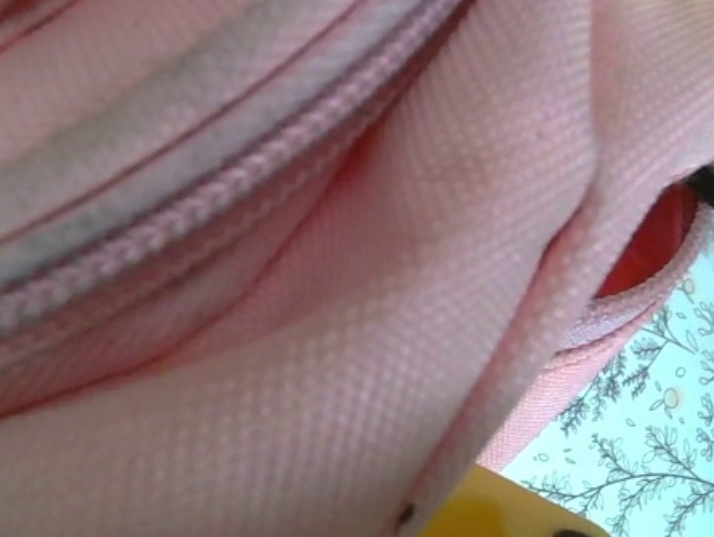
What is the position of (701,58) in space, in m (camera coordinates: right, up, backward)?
(0.034, 0.021, -0.060)

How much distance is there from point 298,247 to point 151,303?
18 millimetres

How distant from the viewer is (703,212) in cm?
8.8

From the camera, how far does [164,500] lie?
2.44 inches

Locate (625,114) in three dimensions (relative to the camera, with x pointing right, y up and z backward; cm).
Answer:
(2.6, 1.5, -6.0)

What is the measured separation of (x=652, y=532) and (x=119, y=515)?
27.5 cm

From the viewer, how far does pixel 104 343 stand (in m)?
0.074

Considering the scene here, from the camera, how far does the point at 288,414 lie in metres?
0.062

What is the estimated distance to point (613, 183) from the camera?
6.3cm

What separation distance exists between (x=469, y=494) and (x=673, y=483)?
256mm

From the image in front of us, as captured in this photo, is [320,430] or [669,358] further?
[669,358]

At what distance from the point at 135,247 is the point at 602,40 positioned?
54 mm

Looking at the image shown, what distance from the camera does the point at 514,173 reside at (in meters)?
0.064

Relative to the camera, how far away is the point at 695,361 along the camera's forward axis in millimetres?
299

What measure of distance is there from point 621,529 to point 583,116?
0.255 m

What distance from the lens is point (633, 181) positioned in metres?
0.063

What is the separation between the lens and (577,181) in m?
0.064

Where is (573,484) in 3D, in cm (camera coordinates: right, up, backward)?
(8.8, -8.8, -26.0)

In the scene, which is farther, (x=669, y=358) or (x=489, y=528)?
(x=669, y=358)
